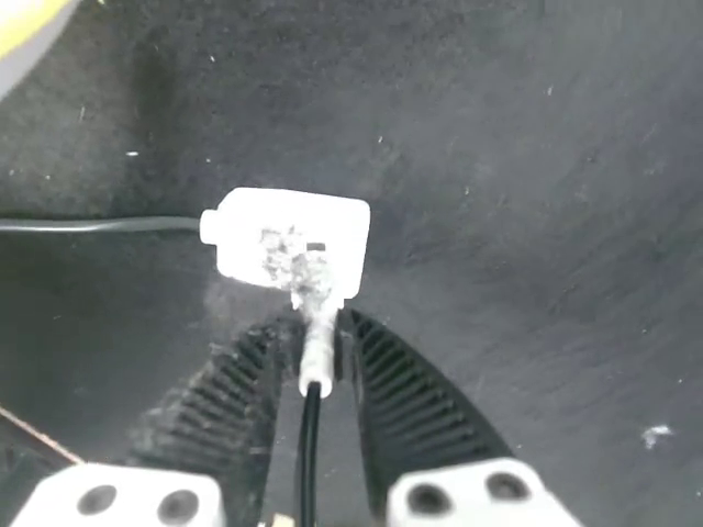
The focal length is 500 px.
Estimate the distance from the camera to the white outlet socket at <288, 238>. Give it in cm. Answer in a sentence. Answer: The depth is 15.8 cm.
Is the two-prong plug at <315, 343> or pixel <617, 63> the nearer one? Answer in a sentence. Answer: The two-prong plug at <315, 343> is the nearer one.
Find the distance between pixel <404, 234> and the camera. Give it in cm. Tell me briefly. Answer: 17.9 cm, roughly.
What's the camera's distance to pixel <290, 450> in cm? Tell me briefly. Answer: 22.8 cm from the camera.
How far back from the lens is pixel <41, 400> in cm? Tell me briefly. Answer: Roughly 22.1 cm.
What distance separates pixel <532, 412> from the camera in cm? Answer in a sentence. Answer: The depth is 21.3 cm.
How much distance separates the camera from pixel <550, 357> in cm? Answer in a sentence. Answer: I'd say 20.0 cm.
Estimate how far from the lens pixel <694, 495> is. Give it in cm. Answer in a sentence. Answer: It's about 23.1 cm away.
